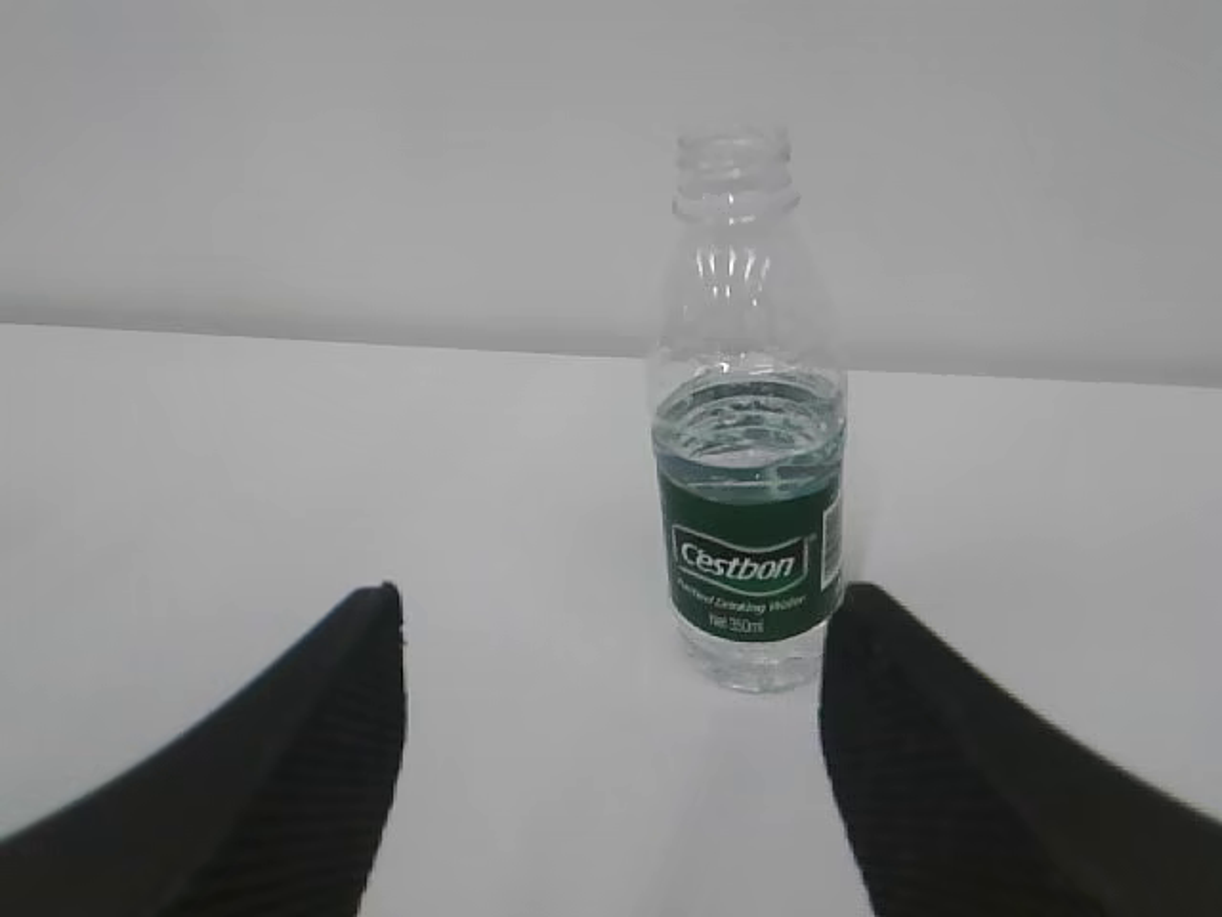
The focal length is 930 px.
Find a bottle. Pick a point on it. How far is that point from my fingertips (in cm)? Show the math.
Where the fingertips would meet: at (606, 619), depth ≈ 12.1 cm
Bottle: at (745, 367), depth ≈ 26.3 cm
Forward = object depth - fingertip depth = 26.3 - 12.1 = 14.2 cm
Right of the fingertips ≈ 3.8 cm
Down from the fingertips ≈ -4.1 cm
Straight-line distance = √(forward² + right² + down²) = √(14.2² + 3.8² + (-4.1)²) = 15.3 cm
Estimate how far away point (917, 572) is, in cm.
34.5
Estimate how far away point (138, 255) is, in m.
0.627
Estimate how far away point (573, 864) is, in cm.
26.2
